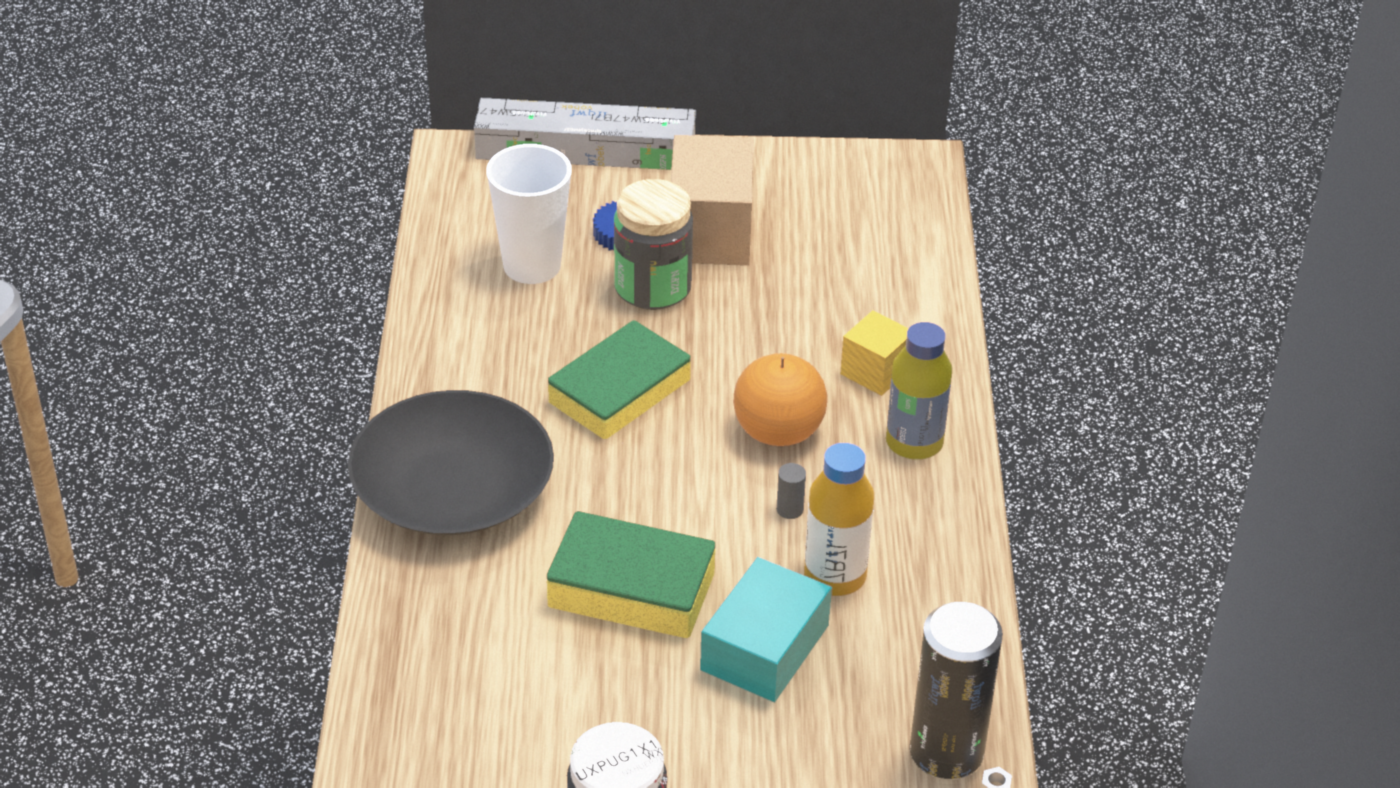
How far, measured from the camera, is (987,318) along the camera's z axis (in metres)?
3.490

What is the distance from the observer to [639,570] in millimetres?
1829

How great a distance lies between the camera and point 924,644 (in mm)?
1665

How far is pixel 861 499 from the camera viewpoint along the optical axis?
1.805 meters

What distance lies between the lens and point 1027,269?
357.1 cm

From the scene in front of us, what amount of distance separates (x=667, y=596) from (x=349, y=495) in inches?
57.51

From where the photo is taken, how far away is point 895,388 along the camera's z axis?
193.7 centimetres

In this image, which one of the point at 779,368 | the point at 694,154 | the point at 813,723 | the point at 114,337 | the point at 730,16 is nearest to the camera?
the point at 813,723

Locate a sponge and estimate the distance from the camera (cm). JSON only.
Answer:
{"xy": [631, 574], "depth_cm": 182.6}

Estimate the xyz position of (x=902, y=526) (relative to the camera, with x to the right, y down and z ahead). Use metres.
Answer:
(0.157, 0.103, 1.917)

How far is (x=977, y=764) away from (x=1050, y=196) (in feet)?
6.790

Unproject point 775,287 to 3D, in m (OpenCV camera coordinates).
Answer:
(0.065, -0.092, 2.125)

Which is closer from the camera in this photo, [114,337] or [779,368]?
[779,368]

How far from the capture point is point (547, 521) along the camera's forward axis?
75.33 inches

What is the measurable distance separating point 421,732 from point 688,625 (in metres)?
0.211

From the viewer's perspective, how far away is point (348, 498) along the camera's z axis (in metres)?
3.202

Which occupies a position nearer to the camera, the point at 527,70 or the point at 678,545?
the point at 678,545

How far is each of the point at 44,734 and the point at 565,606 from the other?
128.2 cm
